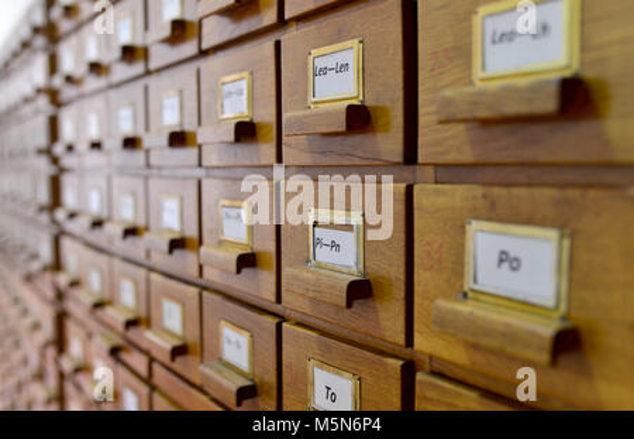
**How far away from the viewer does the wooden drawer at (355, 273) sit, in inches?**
The wooden drawer at (355, 273) sits about 23.4 inches away.

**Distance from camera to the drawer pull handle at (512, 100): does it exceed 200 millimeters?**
yep

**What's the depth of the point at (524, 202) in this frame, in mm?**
The point at (524, 202) sits about 477 millimeters away.

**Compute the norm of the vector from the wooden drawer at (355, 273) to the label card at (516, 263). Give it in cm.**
Roughly 14.4 centimeters in a straight line.

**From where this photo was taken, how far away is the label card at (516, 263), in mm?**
It's roughly 483 millimeters from the lens.

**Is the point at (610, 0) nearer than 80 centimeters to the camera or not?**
yep

